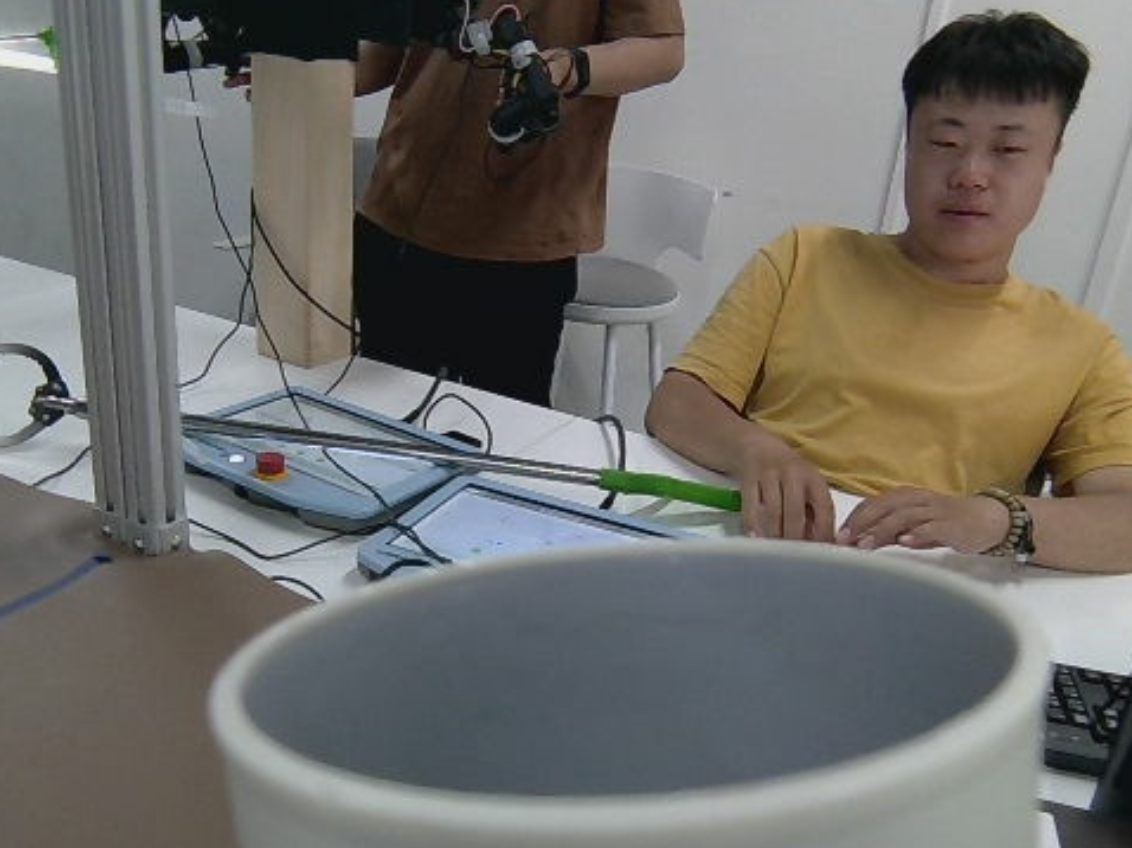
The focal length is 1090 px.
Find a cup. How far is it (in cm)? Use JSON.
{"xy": [666, 806], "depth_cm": 8.3}
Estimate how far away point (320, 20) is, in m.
1.304
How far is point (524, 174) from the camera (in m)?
1.698
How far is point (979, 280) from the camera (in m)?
1.348
